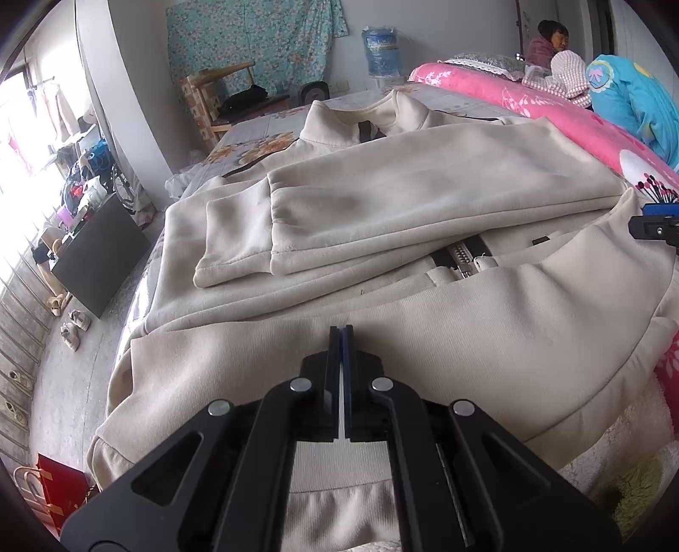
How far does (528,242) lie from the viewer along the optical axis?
14.6 centimetres

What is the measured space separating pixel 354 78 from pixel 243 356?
218.6 cm

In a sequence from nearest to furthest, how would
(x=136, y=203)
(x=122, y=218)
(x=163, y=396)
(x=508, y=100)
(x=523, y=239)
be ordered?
(x=163, y=396) < (x=523, y=239) < (x=508, y=100) < (x=122, y=218) < (x=136, y=203)

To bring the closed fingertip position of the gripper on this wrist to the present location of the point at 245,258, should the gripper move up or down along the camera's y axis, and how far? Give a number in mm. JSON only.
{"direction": "up", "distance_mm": 44}

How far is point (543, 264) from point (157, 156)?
6.150 ft

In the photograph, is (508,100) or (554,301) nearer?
(554,301)

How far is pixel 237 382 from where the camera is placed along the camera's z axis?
0.107 meters

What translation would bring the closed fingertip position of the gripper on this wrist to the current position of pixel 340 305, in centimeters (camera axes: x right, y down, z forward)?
(0.0, -1.7, 1.3)

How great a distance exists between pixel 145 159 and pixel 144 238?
57.6 cm

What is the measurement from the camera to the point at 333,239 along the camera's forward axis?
0.530ft

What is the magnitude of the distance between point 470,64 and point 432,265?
87.5 cm

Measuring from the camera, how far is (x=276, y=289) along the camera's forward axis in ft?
0.524

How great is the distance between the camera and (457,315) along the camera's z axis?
0.119 m

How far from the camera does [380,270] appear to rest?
0.155 m

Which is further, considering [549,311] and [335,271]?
[335,271]

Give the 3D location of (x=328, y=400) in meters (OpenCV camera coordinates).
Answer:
(-0.004, 0.040, 0.074)

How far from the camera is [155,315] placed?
0.490 feet

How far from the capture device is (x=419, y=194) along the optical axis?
0.627ft

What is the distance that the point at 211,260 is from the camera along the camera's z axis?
174 mm

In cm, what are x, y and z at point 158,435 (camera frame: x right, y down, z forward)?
(-9.1, 8.1, 8.6)

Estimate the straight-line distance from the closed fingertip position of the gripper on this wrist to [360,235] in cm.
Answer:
6.5

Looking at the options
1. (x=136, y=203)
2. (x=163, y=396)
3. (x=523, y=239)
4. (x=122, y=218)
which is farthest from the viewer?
(x=136, y=203)

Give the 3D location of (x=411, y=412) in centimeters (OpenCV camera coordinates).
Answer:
(2.0, 3.9, 6.4)

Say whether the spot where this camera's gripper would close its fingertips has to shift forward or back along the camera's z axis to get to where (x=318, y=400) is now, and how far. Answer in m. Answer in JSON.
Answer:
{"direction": "back", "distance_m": 0.056}

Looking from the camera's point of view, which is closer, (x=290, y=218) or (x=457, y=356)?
(x=457, y=356)

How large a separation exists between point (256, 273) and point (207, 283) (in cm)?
3.7

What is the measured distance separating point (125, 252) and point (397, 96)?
1478 mm
